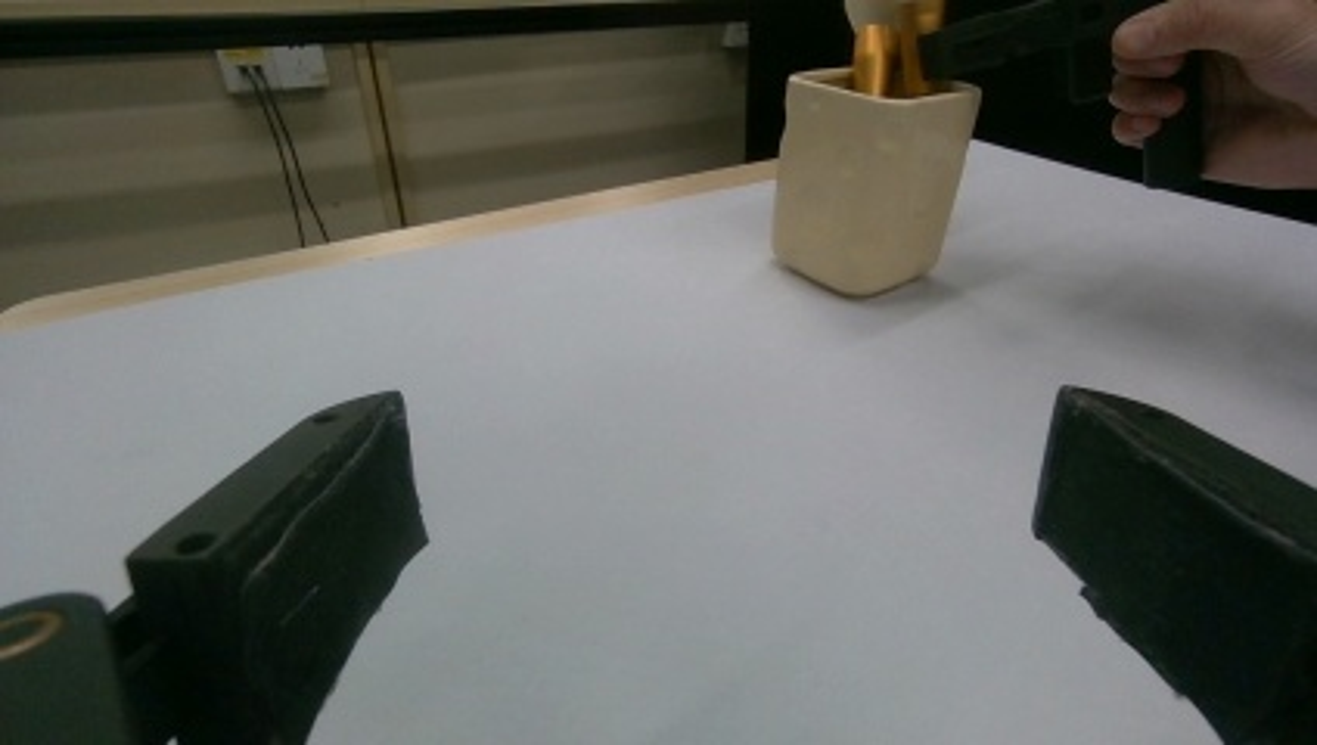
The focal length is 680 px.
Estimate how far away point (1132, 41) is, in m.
0.296
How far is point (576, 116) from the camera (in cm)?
161.7
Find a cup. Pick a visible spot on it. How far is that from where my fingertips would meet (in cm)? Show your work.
Where the fingertips would meet: pixel (716, 417), depth ≈ 11.4 cm
Cup: pixel (871, 178), depth ≈ 33.8 cm
Forward = object depth - fingertip depth = 33.8 - 11.4 = 22.4 cm
Right of the fingertips ≈ 9.7 cm
Down from the fingertips ≈ -10.6 cm
Total distance = √(forward² + right² + down²) = √(22.4² + 9.7² + (-10.6)²) = 26.6 cm
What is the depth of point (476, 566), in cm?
21.9
